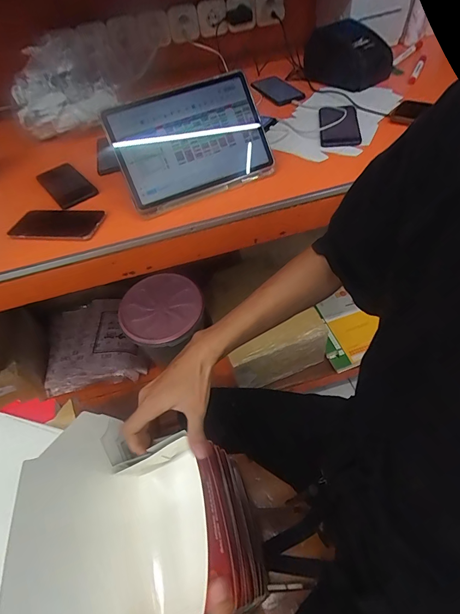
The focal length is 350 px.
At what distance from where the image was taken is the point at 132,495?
1.687 feet

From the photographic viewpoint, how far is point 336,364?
41.81 inches

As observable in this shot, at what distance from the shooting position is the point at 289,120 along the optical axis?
74.5cm

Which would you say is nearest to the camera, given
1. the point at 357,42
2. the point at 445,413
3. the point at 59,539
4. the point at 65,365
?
the point at 445,413

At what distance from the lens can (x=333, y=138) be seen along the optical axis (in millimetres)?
660

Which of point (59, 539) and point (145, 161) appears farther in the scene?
point (145, 161)

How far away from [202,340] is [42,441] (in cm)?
28.0

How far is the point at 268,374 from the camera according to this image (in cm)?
100.3

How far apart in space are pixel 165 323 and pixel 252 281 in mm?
300

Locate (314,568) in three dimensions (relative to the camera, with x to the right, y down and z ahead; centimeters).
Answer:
(13.0, 40.3, 53.5)

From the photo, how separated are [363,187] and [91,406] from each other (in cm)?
100.8

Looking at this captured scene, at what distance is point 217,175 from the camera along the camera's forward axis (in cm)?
59.0

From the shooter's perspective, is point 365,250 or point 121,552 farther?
point 121,552

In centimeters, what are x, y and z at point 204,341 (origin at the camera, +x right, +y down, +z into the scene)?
(-3.4, 4.5, 45.4)

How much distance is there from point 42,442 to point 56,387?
0.615 metres

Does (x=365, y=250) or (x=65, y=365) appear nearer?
(x=365, y=250)

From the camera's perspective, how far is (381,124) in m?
0.686

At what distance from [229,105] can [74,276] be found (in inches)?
15.06

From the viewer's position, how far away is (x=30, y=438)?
50.3 cm

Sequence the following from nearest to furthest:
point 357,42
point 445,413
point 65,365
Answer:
1. point 445,413
2. point 357,42
3. point 65,365

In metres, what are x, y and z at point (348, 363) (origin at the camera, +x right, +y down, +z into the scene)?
(0.361, 0.170, 1.055)

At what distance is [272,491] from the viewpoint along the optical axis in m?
0.612

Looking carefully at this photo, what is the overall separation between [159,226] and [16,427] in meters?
0.378
